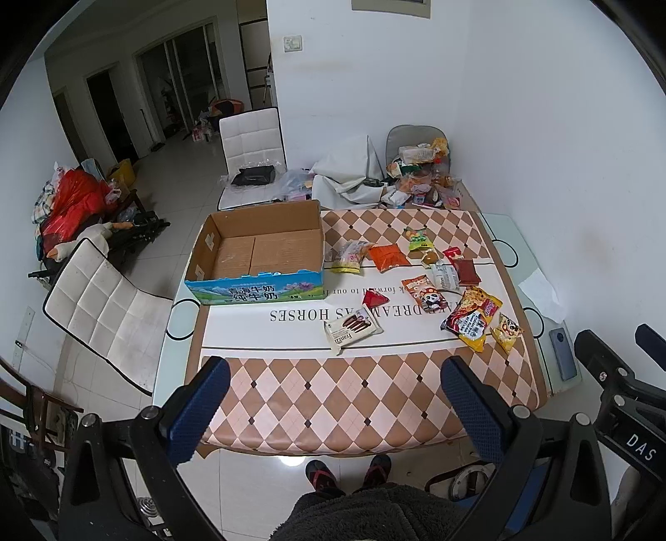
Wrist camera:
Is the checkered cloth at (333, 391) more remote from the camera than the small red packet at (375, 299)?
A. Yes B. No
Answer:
B
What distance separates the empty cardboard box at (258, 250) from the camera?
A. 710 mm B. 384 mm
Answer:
A
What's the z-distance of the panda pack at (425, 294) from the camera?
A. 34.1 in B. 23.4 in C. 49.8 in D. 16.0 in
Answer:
B
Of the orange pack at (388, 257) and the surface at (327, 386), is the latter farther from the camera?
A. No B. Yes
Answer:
A
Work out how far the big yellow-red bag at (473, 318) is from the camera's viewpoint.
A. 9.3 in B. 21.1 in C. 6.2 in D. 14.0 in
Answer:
B
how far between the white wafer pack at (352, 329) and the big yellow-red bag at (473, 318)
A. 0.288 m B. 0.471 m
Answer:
A
